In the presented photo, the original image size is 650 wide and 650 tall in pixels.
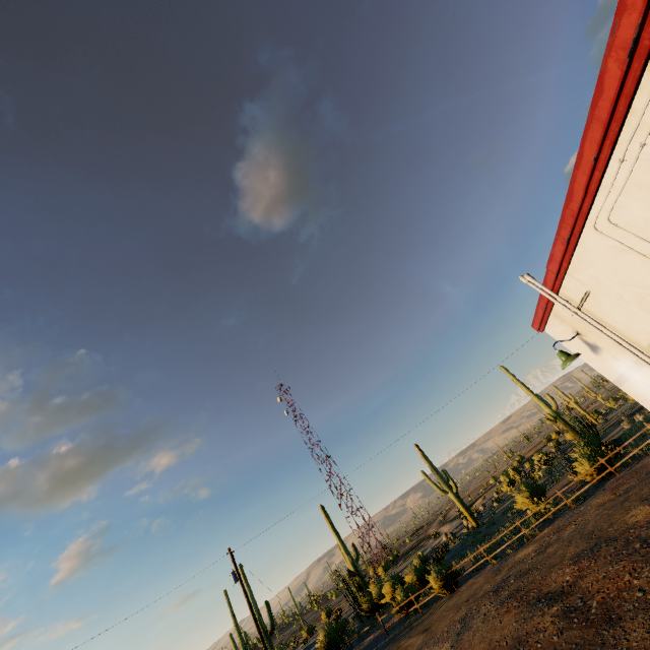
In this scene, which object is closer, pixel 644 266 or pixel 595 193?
pixel 595 193

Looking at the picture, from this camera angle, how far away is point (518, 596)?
10656 millimetres

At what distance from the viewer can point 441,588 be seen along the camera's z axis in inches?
690

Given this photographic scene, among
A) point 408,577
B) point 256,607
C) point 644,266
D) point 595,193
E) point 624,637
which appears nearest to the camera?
point 595,193

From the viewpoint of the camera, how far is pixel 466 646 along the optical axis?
1002 cm

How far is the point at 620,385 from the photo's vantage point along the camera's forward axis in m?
6.46

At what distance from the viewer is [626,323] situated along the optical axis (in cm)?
477

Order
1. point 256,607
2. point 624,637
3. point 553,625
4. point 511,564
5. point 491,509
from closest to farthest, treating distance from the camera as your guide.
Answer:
1. point 624,637
2. point 553,625
3. point 511,564
4. point 256,607
5. point 491,509

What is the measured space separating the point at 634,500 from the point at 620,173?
1350 cm

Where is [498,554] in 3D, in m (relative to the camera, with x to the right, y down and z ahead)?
(9.09, 12.02, 17.06)

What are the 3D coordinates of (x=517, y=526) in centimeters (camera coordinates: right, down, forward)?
(1218, 1276, 2056)

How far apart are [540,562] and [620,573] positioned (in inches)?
208

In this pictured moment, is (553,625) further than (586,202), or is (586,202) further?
(553,625)

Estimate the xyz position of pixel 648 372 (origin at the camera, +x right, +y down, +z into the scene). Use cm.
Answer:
(524, 77, 527)

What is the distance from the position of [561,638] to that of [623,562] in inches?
103

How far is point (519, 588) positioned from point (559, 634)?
4562 mm

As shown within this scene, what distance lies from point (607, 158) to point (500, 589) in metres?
15.7

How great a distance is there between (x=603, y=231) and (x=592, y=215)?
233 mm

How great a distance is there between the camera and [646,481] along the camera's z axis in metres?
11.9

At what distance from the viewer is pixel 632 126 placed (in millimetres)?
2674

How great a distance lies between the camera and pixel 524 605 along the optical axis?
974cm

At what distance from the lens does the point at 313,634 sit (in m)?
50.8

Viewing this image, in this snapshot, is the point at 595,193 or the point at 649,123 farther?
the point at 595,193
